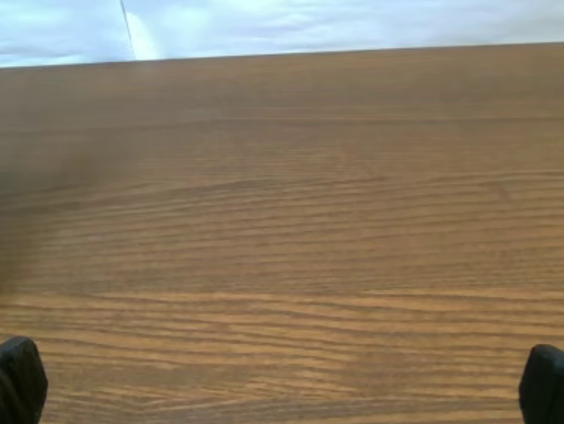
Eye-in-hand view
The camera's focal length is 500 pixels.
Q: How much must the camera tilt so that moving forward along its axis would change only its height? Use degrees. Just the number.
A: 50
